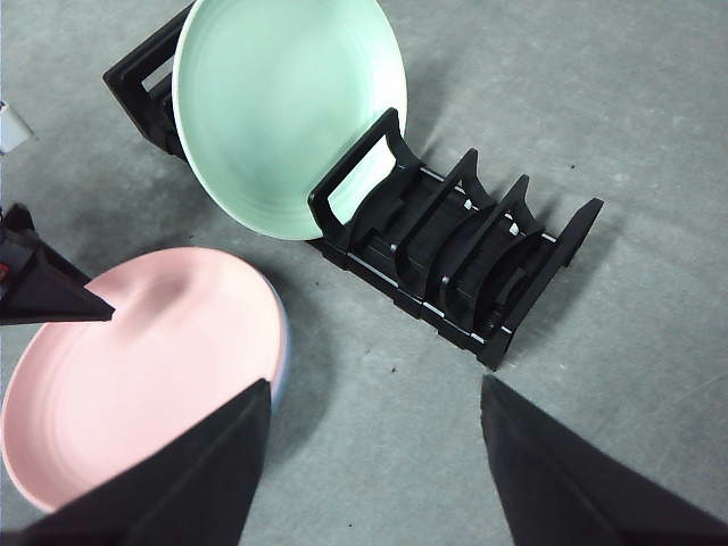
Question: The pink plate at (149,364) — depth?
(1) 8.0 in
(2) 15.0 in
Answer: (2)

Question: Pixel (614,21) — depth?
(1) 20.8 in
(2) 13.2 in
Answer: (1)

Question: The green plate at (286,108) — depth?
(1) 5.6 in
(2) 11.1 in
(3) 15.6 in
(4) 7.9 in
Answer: (3)

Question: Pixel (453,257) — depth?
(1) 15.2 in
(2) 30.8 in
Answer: (1)

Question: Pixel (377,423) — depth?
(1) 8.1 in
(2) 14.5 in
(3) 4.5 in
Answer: (2)

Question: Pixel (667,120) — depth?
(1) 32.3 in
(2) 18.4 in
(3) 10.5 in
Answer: (2)

